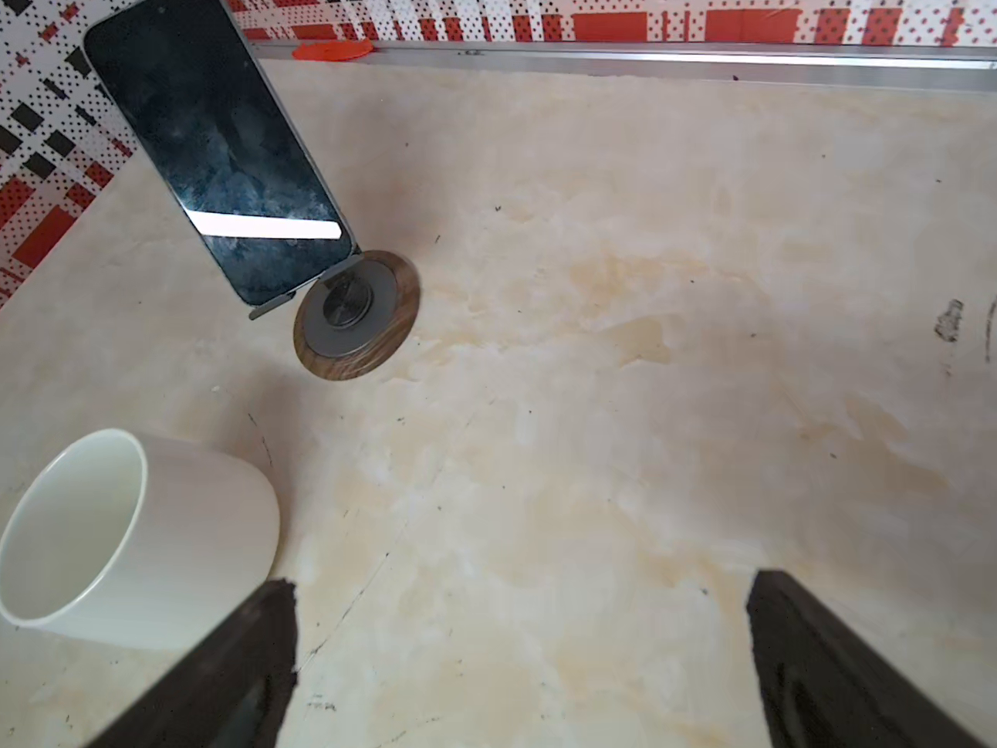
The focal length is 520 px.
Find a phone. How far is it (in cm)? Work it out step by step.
Pixel: (170, 56)
Edges: (162, 176), (282, 109)
Size in the image = sqrt((282 - 162)**2 + (176 - 109)**2) = 137 px
Actual size ~ 7.1 cm
Distance = focal length * actual size / size in the image = 520 * 7.1 / 137 = 26.9 cm
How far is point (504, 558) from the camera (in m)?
0.258
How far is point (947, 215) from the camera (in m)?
0.272
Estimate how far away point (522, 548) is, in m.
0.257
